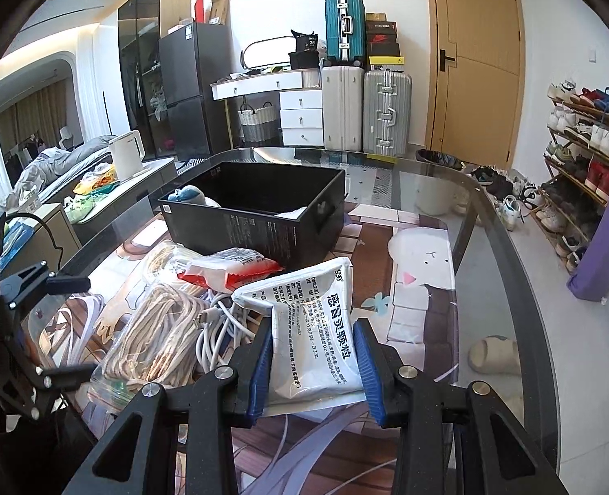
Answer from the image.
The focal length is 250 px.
checking depth order, the point at column 327, row 59 or the point at column 244, row 396 nearer the camera?

The point at column 244, row 396

checking depth order, the point at column 244, row 92 or the point at column 376, row 215 nearer the camera?

The point at column 376, row 215

checking depth order, the point at column 358, row 446 or the point at column 242, row 418 nearer the camera?

The point at column 242, row 418

If I'm looking through this camera, how far away is the point at column 303, row 98?

Around 1690 millimetres

